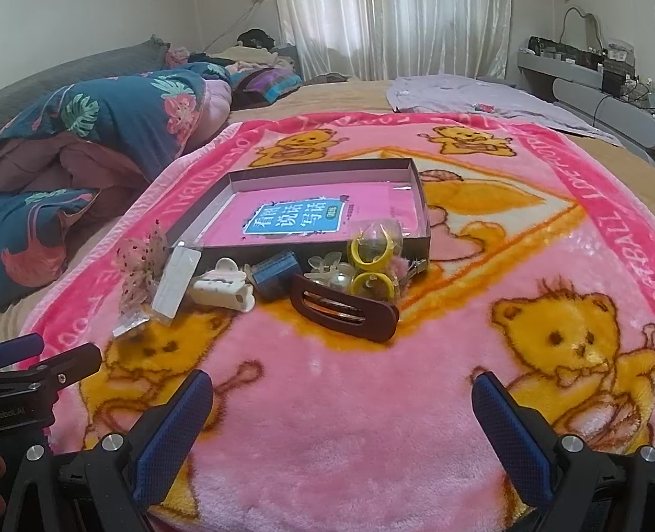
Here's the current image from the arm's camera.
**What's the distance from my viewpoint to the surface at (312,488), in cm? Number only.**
16.7

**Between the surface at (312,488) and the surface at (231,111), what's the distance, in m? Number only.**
1.521

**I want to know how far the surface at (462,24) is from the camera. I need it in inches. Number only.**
79.3

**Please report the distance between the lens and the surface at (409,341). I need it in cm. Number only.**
23.9

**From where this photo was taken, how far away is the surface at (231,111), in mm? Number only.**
1336

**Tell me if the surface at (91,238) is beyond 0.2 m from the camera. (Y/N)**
Y.

